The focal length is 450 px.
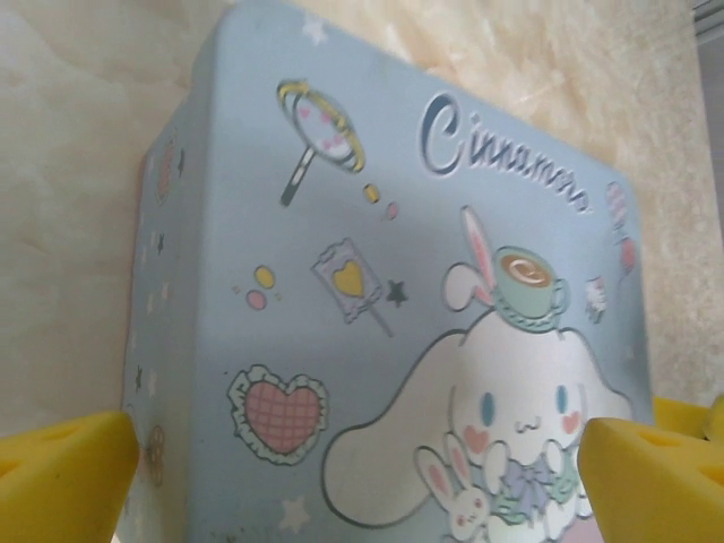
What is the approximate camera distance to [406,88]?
10.4cm

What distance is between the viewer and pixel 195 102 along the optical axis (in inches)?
3.35

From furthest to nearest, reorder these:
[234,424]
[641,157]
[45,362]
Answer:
[641,157]
[45,362]
[234,424]

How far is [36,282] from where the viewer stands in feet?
0.389

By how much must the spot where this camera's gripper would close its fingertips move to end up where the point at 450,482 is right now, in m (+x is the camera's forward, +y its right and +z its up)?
(0.005, 0.021, -0.012)

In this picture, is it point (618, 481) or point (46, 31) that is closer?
point (618, 481)

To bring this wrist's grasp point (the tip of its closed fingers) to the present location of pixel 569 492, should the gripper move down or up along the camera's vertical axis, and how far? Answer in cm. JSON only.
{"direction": "down", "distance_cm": 2.9}

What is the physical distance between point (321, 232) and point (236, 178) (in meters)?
0.019

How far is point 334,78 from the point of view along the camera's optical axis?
9.1 centimetres

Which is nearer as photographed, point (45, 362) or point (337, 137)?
point (337, 137)

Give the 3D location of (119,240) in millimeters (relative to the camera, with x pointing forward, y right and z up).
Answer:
(132, -70, 10)

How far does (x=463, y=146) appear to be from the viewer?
11.4 centimetres

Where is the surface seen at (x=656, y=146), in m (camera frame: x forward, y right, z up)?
(0.423, 0.290, 0.124)

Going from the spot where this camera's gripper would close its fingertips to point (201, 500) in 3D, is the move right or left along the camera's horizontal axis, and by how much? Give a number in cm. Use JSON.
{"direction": "left", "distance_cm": 2.4}

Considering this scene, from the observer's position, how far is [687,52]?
1.721 ft

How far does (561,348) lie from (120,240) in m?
0.136

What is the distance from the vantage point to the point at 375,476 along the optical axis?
87mm

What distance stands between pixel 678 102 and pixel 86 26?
0.567 meters

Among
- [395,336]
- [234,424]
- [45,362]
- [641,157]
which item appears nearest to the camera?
[234,424]

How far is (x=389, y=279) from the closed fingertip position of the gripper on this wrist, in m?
0.034

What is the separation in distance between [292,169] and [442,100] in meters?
0.050

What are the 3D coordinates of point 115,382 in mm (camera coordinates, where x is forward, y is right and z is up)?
(127, -69, -31)

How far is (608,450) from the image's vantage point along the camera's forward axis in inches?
3.34

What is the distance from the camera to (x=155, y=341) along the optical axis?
0.095 metres

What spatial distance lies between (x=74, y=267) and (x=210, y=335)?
0.257 ft

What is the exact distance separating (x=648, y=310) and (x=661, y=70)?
0.270 metres
